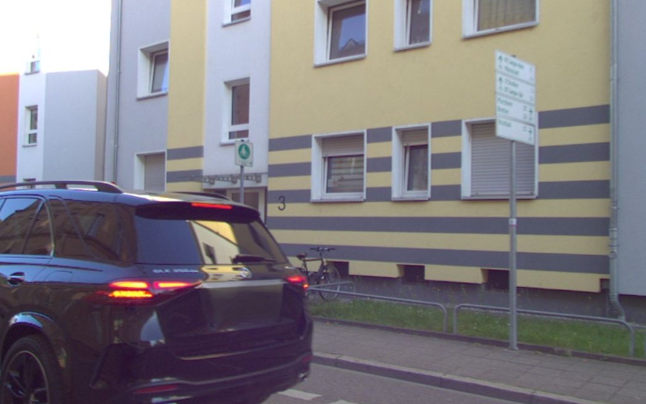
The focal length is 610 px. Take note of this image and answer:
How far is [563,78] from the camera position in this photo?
9984 millimetres

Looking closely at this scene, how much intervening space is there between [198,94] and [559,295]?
9.12 meters

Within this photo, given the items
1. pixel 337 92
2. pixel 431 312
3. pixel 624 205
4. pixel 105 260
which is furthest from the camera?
pixel 337 92

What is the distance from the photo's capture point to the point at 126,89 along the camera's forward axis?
16.2 meters

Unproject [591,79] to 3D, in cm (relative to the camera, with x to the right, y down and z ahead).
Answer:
(411, -183, 976)

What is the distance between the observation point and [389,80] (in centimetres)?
1171

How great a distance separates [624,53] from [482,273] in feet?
12.8

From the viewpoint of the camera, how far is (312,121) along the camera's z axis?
1266cm

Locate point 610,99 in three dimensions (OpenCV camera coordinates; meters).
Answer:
(4.30, -1.51, 9.57)

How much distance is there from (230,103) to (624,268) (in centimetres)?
896

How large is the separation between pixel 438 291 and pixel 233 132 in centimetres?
611

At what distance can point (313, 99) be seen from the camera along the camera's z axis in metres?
12.7

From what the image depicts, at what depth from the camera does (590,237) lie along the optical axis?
9.61 metres

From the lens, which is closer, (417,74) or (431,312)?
(431,312)

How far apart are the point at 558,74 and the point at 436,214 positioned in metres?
2.95

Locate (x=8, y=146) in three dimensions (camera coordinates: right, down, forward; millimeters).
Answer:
(-12606, -2157, 23609)

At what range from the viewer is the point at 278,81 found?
13261 millimetres

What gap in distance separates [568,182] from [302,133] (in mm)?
5294

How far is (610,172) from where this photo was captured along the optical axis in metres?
9.52

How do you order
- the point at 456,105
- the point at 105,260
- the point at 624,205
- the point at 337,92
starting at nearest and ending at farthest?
the point at 105,260 → the point at 624,205 → the point at 456,105 → the point at 337,92

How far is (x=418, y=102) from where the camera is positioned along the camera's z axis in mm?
11344

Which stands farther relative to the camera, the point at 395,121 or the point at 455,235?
the point at 395,121

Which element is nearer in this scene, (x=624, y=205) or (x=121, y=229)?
(x=121, y=229)
